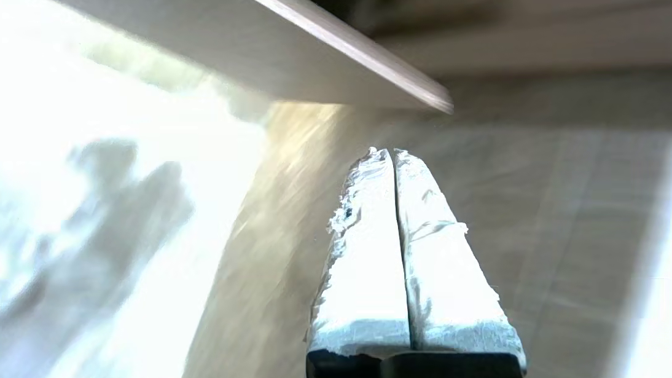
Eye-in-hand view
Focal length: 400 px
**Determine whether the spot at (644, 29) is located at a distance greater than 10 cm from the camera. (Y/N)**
Y

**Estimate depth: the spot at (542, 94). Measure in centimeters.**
It's 27.9 cm away.

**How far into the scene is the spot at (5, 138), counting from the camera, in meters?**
Roughly 0.496 m.

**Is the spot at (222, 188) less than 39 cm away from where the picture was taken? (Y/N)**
N

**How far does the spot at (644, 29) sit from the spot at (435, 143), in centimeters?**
~17.3 cm

